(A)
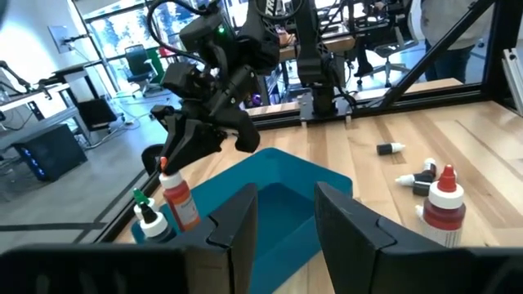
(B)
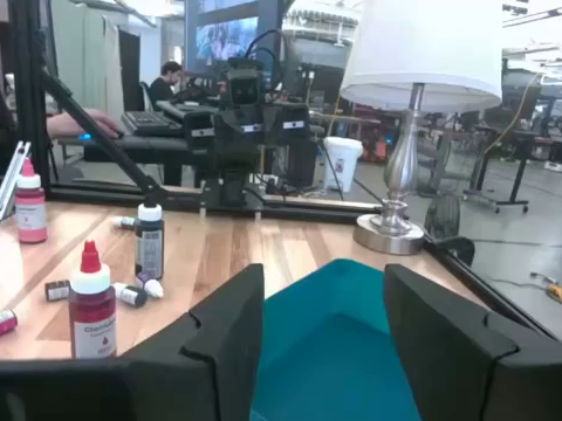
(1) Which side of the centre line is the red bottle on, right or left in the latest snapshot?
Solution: Left
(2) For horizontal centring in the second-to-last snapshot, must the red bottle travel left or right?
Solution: Left
